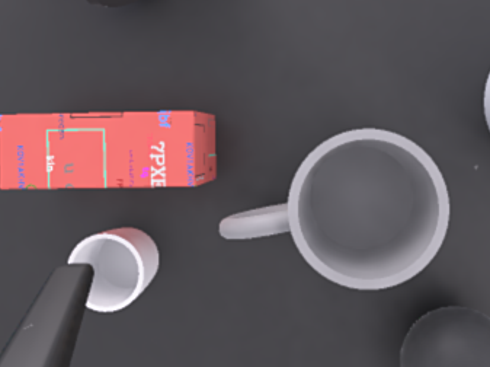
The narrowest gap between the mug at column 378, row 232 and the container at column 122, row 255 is 4 cm.
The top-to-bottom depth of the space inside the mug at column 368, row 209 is 6 cm.
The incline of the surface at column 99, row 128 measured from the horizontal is 0°.
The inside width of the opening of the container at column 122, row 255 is 3 cm.
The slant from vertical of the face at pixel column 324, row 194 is 90°.
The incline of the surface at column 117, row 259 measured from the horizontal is 0°.
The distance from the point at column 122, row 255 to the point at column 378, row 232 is 14 cm.
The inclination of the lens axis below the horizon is 82°.
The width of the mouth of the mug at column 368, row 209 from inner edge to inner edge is 6 cm.
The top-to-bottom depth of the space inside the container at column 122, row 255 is 3 cm.
